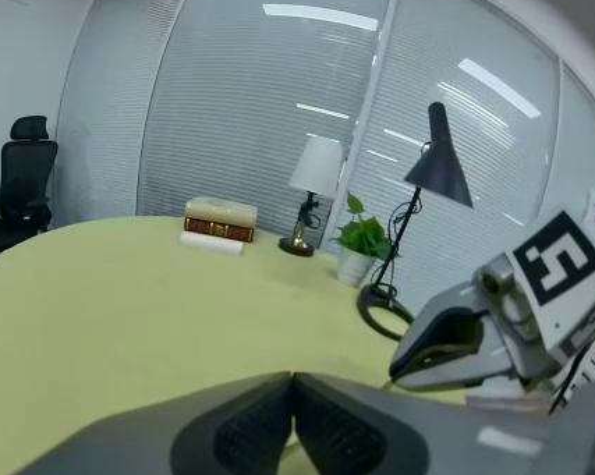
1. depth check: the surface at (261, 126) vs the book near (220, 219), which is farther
The surface at (261, 126) sits farther back.
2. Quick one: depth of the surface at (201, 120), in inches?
36.5 in, roughly.
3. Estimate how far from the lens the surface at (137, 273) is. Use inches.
Around 12.8 in.
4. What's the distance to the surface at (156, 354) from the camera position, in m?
0.186 m, roughly.
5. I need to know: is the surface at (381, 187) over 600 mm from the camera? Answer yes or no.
Yes.
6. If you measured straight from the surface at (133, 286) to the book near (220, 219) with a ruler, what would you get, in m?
I'd say 0.371 m.
